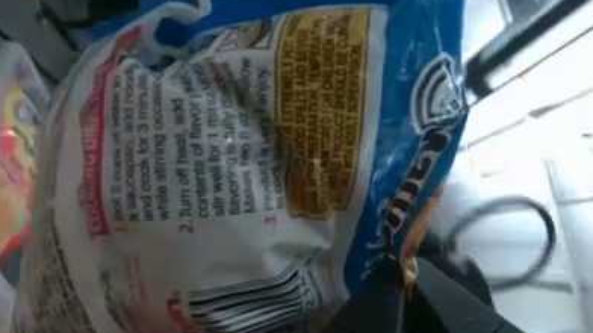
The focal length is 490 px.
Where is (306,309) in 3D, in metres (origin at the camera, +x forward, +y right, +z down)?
(0.101, 0.002, 0.030)

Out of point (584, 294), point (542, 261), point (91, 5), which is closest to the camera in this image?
point (584, 294)

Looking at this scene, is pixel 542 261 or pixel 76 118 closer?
pixel 76 118

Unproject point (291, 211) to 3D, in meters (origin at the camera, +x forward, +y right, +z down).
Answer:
(0.103, -0.001, 0.009)

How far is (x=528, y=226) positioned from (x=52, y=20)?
409.9cm

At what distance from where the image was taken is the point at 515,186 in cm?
355.9

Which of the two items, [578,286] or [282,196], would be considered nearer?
[282,196]

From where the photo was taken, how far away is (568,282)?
314.8cm

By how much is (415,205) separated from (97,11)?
5596 millimetres

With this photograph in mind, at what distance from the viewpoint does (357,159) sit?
0.101m

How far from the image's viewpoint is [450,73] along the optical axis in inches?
3.95

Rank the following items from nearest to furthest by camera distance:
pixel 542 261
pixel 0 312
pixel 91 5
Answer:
pixel 0 312 < pixel 542 261 < pixel 91 5

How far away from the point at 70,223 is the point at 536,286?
400.3 cm

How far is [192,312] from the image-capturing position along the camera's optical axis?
10.1cm

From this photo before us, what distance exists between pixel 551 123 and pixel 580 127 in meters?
0.250

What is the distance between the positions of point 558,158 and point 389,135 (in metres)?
3.357

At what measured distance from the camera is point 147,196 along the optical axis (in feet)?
0.347

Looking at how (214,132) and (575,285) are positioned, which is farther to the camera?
(575,285)

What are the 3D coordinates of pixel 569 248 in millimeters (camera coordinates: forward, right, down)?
(3067, 1840, 553)

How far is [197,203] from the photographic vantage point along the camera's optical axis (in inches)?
4.04

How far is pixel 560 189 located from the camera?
304.4 cm

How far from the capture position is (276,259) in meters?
0.100

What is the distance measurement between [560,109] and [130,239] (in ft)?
10.751
